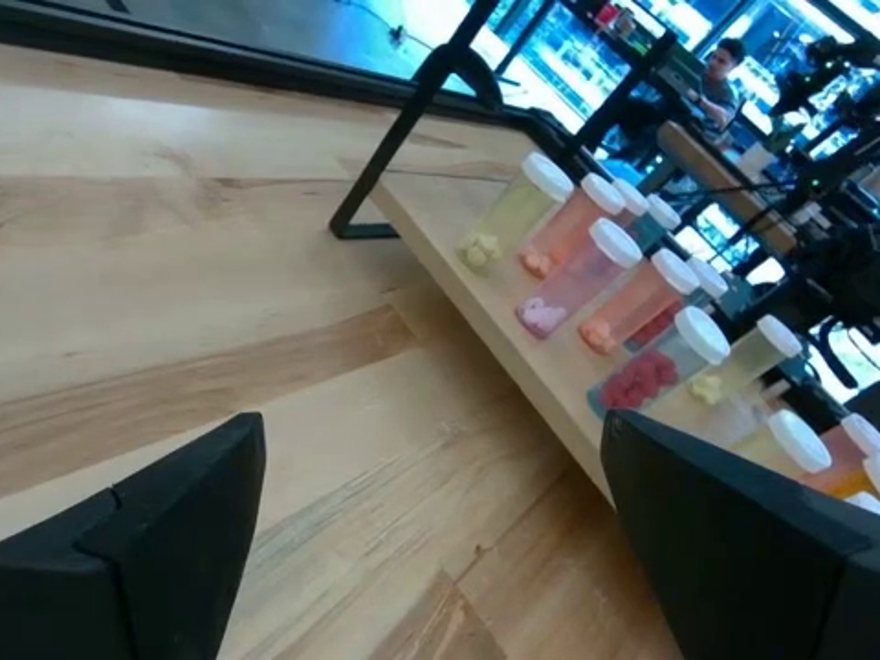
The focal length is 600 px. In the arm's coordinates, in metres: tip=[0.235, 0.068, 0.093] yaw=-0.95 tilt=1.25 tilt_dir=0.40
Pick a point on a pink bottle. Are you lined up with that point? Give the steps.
Pink bottle: at (607, 255)
Spot straight below the gripper: (206, 632)
Gap right in the image ≈ 0.112 m
Gap up in the image ≈ 0.155 m
Image right, in the arm's axes = (cos(yaw), sin(yaw)) = (cos(-0.95), sin(-0.95)) = (0.582, -0.813)
Image up, in the arm's axes = (-sin(yaw), cos(yaw)) = (0.813, 0.582)
Move = gap right × image right + gap up × image up = 0.112 × (0.582, -0.813) + 0.155 × (0.813, 0.582) = (0.191, -0.001) m
Target = tip + move = (0.235, 0.068) + (0.191, -0.001) = (0.426, 0.067) m
Distance to move = √(0.191² + (-0.001)²) = 0.191 m
Lined up (within 0.02 m)? 0.191 ≥ 0.02, so no
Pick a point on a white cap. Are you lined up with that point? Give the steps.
White cap: at (697, 329)
Spot straight below the gripper: (206, 632)
Gap right in the image ≈ 0.147 m
Gap up in the image ≈ 0.121 m
Image right, in the arm's axes = (cos(yaw), sin(yaw)) = (cos(-0.95), sin(-0.95)) = (0.582, -0.813)
Image up, in the arm's axes = (-sin(yaw), cos(yaw)) = (0.813, 0.582)
Move = gap right × image right + gap up × image up = 0.147 × (0.582, -0.813) + 0.121 × (0.813, 0.582) = (0.184, -0.049) m
Target = tip + move = (0.235, 0.068) + (0.184, -0.049) = (0.419, 0.019) m
Distance to move = √(0.184² + (-0.049)²) = 0.190 m
Lined up (within 0.02 m)? 0.190 ≥ 0.02, so no
